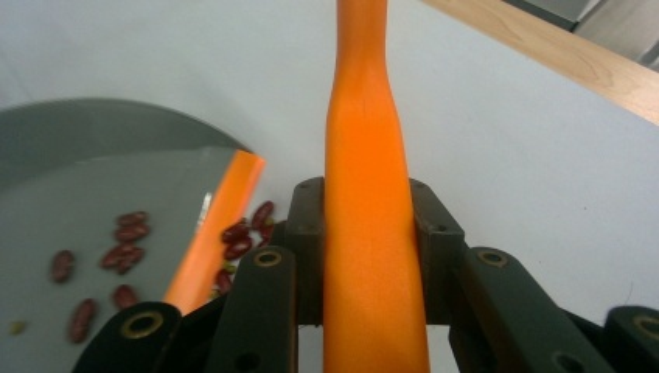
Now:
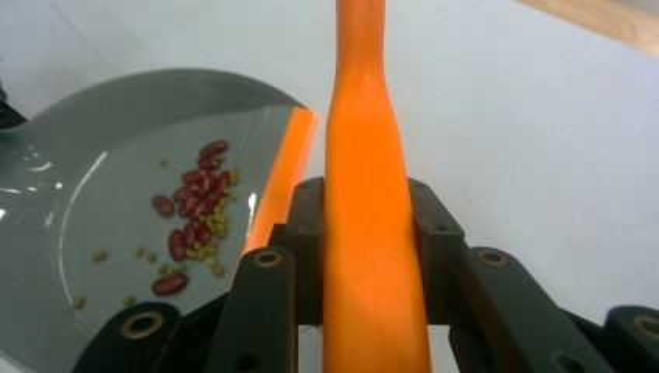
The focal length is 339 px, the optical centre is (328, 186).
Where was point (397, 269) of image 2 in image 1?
moved
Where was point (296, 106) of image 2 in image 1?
[238, 149]
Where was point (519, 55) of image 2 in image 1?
[490, 98]
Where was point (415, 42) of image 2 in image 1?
hidden
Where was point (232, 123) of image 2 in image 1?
[162, 165]
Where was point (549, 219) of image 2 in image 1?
hidden
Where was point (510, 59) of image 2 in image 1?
[480, 103]
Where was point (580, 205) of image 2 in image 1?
hidden
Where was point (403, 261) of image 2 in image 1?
moved
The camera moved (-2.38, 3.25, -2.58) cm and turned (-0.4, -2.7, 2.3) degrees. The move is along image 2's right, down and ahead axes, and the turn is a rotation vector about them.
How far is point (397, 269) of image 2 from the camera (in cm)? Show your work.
Match in image 1: it moved, so can't triangulate
Depth by eye ≈ 7.7 cm
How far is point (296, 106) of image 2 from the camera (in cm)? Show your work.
Match in image 1: (238, 149)
Lens distortion: small
Corrected for the turn = (238, 149) rotated by (0.4, 2.7, -2.3) degrees = (253, 150)
Shift in y = 150 - 106 = 44 px
Pixels from centre = 150 - 186 = -36 px
Depth = (focal length × move down - pixels from centre × move ahead) / shift = (339 × 3.25 - (-36) × (-2.58)) / 44 = (1101.75 - 92.88) / 44 = 1008.87 / 44 = 22.9 cm
